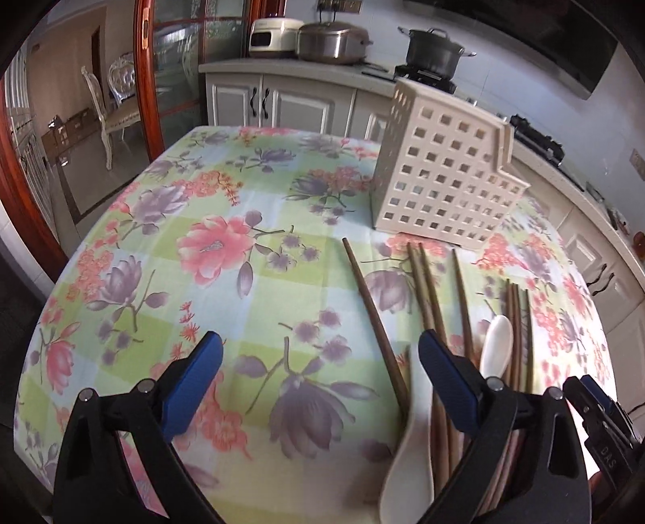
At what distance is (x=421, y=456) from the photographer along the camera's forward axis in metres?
0.12

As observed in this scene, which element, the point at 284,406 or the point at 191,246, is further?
the point at 191,246

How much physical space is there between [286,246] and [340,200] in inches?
3.81

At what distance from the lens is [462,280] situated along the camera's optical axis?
22.7 centimetres

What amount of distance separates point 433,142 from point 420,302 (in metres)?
0.14

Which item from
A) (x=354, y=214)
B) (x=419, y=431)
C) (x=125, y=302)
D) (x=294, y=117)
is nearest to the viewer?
(x=419, y=431)

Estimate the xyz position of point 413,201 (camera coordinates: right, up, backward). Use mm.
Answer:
(86, 60, -218)

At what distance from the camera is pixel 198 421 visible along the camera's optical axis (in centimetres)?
12.2

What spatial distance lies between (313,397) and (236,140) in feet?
1.28

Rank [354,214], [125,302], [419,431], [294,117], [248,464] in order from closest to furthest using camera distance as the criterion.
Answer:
[248,464]
[419,431]
[125,302]
[354,214]
[294,117]

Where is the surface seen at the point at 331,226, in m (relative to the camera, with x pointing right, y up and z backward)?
(0.010, 0.039, -0.249)

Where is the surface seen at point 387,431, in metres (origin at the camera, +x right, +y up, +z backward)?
(0.044, -0.110, -0.134)

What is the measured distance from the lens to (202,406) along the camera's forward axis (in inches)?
5.10

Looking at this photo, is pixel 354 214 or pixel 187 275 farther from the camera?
pixel 354 214

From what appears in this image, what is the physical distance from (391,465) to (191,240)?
0.25 meters

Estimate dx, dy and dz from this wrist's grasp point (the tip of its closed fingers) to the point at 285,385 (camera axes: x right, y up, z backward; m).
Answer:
(-0.023, -0.044, -0.018)

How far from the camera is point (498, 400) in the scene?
0.06m

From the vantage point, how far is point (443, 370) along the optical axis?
0.09 m

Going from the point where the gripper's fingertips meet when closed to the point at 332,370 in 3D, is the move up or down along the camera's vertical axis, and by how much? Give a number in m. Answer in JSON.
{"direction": "down", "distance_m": 0.037}

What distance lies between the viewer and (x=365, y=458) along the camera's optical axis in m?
0.12

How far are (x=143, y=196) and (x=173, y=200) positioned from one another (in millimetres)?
54

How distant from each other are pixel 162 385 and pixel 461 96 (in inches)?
50.58

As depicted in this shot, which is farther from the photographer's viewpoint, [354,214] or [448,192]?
[354,214]

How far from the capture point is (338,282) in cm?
20.6

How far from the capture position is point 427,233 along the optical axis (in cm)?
24.5

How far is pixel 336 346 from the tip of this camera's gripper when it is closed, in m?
0.05

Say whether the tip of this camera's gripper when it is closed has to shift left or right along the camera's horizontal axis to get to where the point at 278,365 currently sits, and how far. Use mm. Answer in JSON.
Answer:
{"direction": "left", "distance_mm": 29}
